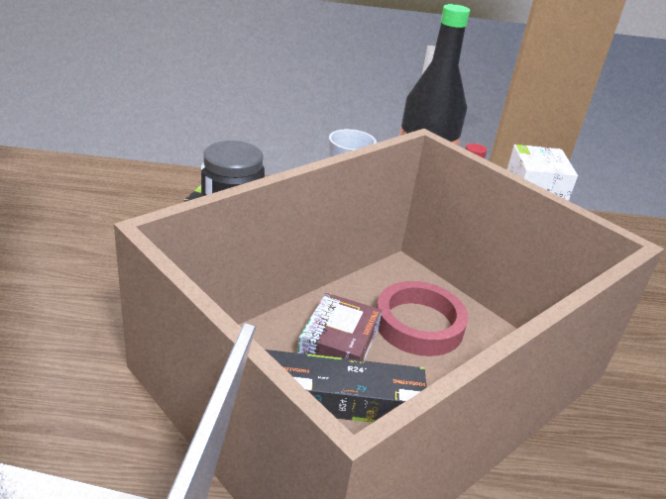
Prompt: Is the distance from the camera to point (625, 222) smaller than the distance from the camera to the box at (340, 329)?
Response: nope

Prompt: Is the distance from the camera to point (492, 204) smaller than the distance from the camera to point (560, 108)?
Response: yep

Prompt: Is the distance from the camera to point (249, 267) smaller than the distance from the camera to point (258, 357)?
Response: nope

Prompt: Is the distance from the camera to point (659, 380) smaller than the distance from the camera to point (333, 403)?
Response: nope

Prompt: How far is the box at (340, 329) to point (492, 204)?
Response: approximately 22.2 cm

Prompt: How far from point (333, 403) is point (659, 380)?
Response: approximately 37.1 cm

